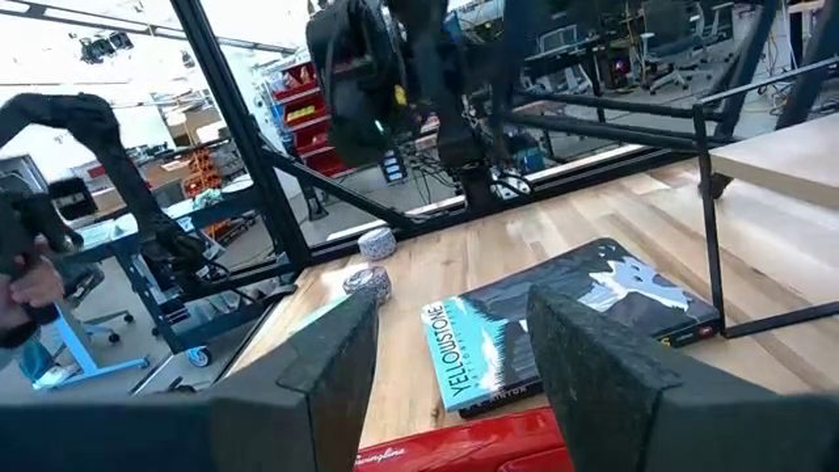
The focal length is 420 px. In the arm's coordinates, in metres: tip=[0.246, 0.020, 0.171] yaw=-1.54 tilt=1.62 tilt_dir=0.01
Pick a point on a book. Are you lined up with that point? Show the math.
Book: at (473, 321)
Going straight down, the gripper lands: below the image
Error right in the image ≈ -0.010 m
Error up in the image ≈ 0.260 m
Image right, in the arm's axes = (cos(yaw), sin(yaw)) = (cos(-1.54), sin(-1.54)) = (0.031, -1.000)
Image up, in the arm's axes = (-sin(yaw), cos(yaw)) = (1.000, 0.031)
Move = error right · image right + error up · image up = -0.010 · (0.031, -1.000) + 0.260 · (1.000, 0.031) = (0.260, 0.018) m
New position = tip + move = (0.246, 0.020) + (0.260, 0.018) = (0.506, 0.038) m
Length of the move = √(0.260² + 0.018²) = 0.261 m
Lined up (within 0.02 m)? 0.261 ≥ 0.02, so no
